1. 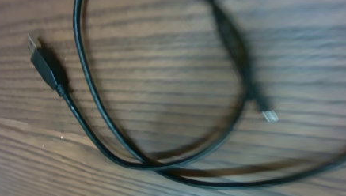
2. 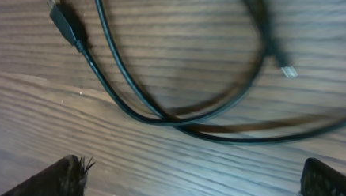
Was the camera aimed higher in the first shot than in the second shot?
yes
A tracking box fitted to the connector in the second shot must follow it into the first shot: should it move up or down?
down
